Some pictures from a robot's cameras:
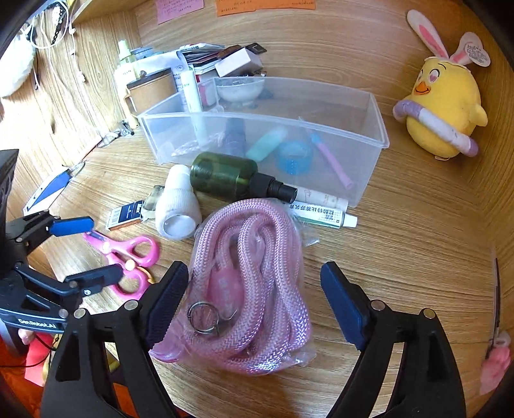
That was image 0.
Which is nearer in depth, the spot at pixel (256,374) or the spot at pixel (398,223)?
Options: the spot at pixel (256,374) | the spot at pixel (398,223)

the spot at pixel (256,374)

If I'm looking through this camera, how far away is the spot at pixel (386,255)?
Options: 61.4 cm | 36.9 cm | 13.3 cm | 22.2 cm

13.3 cm

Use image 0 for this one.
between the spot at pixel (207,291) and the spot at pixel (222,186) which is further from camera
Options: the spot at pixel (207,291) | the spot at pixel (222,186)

the spot at pixel (222,186)

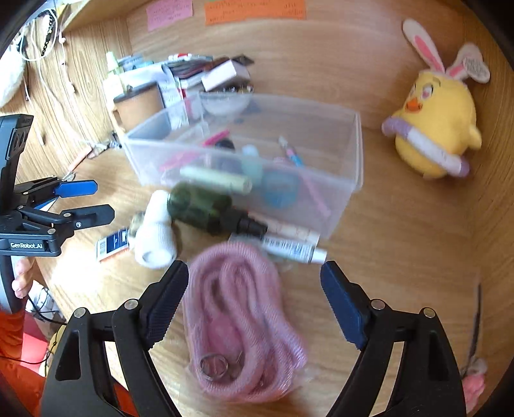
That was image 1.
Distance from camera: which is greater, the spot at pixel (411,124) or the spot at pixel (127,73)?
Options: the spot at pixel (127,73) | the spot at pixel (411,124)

the spot at pixel (127,73)

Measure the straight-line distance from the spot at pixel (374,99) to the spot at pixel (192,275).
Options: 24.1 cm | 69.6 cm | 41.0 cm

41.0 cm

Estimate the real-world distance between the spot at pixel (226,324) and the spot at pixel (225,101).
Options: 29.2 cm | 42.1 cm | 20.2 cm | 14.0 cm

29.2 cm

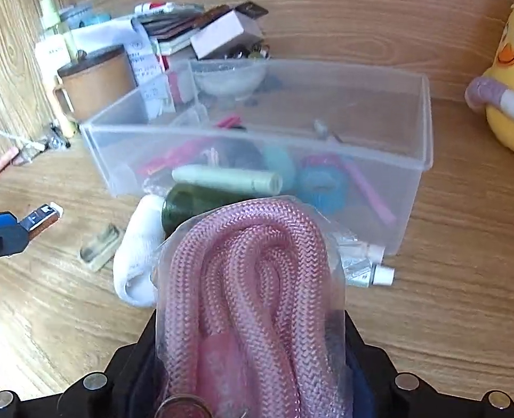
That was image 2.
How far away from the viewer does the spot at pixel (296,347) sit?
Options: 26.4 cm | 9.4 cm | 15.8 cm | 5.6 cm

9.4 cm

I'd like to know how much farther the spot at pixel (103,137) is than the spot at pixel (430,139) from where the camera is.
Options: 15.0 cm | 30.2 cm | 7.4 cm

7.4 cm

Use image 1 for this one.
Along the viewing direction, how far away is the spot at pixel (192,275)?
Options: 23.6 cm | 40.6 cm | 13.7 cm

13.7 cm

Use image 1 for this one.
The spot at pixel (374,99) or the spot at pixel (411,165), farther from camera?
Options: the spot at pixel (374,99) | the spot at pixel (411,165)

the spot at pixel (374,99)

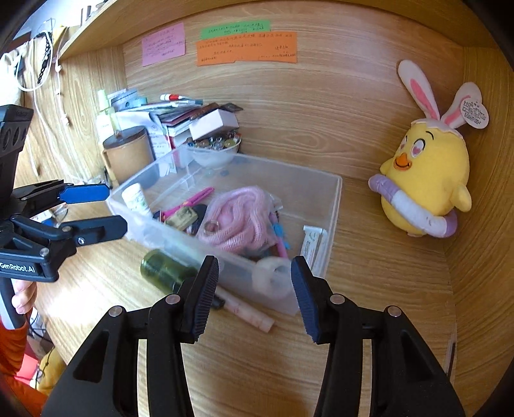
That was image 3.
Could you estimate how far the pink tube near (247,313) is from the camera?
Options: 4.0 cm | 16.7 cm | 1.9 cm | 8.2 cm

16.7 cm

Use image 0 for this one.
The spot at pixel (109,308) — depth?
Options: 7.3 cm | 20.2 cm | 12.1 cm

12.1 cm

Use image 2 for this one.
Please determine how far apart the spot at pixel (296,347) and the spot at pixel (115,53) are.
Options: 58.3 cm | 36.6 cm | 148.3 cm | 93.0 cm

36.6 cm

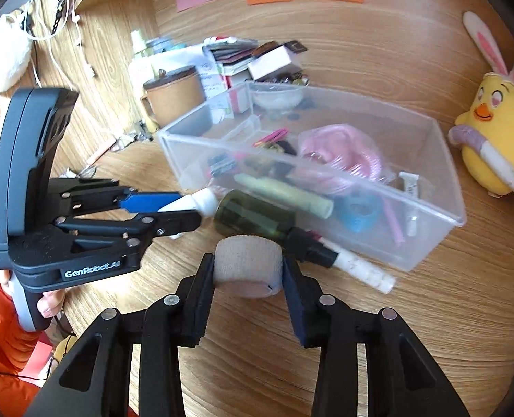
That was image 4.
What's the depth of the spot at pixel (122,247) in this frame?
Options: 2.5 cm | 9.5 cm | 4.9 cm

9.5 cm

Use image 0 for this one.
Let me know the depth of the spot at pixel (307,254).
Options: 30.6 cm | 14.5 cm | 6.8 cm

14.5 cm

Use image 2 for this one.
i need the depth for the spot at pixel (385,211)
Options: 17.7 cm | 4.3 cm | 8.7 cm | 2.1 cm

17.7 cm

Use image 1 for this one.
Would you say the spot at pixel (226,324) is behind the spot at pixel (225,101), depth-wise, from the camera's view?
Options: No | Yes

No

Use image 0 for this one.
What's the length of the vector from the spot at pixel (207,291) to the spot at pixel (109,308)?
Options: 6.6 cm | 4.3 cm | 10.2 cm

10.2 cm

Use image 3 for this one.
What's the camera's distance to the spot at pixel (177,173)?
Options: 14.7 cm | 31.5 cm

31.5 cm

